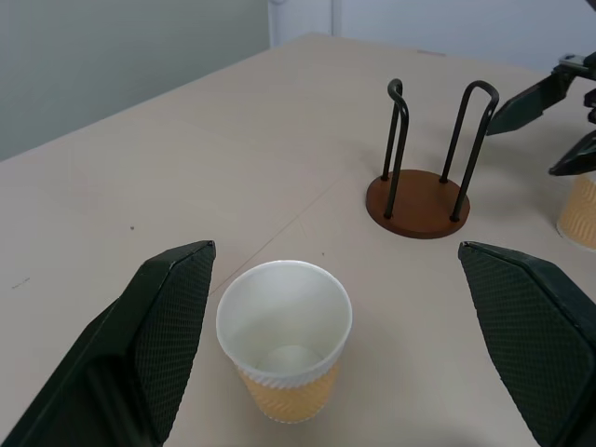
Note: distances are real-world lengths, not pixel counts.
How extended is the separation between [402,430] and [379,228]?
0.188 meters

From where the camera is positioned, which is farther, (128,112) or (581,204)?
(128,112)

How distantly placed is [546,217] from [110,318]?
407 mm

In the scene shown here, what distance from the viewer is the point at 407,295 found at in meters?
0.307

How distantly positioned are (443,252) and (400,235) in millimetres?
43

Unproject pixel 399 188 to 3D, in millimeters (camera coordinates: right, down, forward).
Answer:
(109, -41, 402)

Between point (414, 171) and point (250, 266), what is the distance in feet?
0.719

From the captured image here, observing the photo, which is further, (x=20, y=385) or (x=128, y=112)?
(x=128, y=112)

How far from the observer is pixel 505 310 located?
81 mm

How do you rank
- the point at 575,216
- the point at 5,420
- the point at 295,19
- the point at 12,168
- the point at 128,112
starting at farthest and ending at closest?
the point at 295,19 > the point at 128,112 > the point at 12,168 > the point at 575,216 > the point at 5,420

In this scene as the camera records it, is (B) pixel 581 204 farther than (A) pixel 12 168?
No

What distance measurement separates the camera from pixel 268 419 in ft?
0.782

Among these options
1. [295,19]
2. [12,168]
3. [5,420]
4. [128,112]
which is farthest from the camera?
[295,19]

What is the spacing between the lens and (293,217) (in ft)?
1.276

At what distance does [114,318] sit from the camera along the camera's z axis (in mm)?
63

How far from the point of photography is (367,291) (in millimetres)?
314

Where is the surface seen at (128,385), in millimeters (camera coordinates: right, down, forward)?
(-28, 26, 60)

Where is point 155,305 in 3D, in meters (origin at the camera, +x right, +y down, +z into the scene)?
(-0.026, 0.014, 0.066)

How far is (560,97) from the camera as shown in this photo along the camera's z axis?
300mm

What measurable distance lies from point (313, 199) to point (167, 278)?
1.120 feet

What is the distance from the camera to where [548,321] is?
0.067 meters

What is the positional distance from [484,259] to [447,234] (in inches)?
10.89

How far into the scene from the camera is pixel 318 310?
9.23 inches
